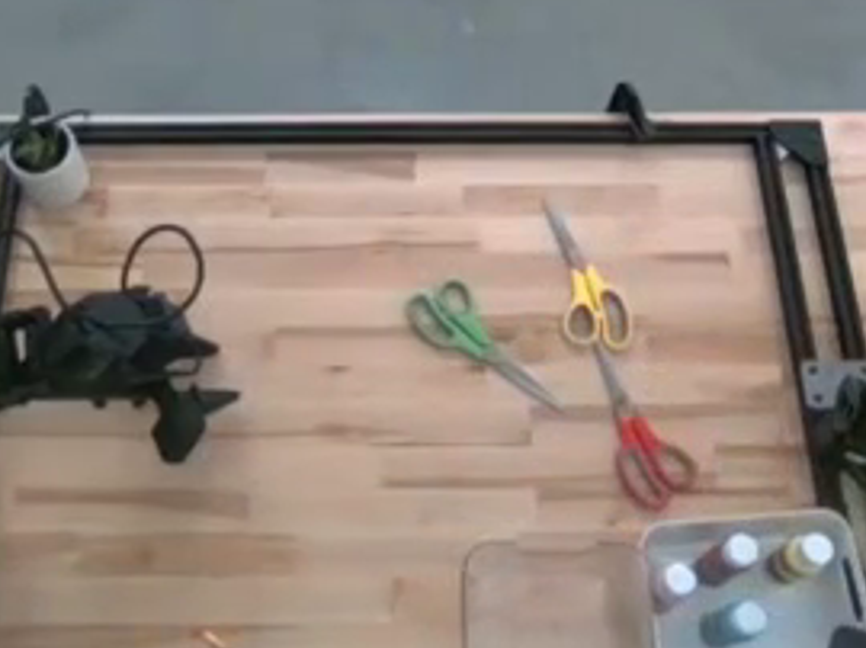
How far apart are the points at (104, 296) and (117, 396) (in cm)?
12.3
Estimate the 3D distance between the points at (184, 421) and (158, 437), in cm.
3.9
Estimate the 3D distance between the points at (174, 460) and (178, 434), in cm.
3.9
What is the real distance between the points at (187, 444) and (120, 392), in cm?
8.1
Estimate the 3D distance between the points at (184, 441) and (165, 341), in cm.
9.5
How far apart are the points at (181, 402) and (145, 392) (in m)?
0.05
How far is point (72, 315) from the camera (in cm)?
87.0
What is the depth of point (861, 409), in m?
0.91
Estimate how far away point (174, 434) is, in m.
0.95
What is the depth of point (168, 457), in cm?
96.6
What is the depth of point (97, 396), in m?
0.96
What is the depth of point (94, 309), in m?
0.89
